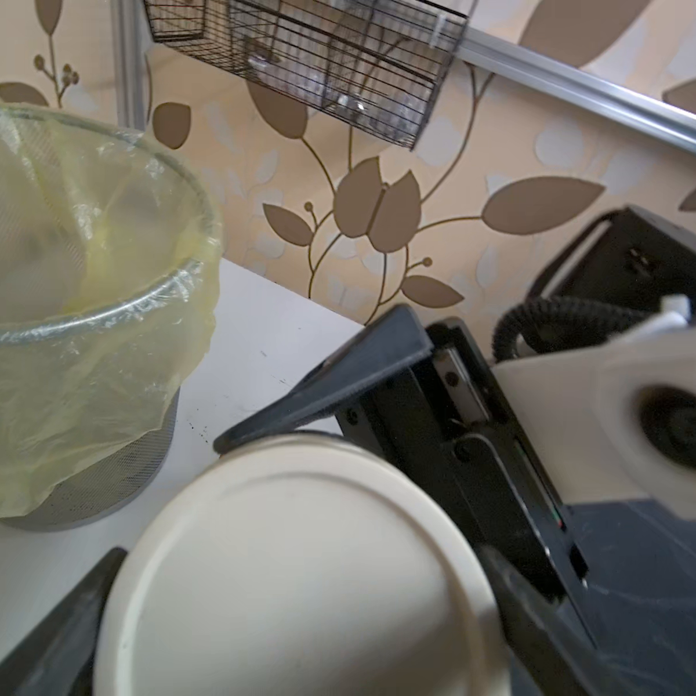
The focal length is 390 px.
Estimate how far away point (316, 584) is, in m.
0.08
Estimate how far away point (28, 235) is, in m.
0.38
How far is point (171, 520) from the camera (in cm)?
7.7
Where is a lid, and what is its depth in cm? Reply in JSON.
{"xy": [301, 578], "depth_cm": 8.0}
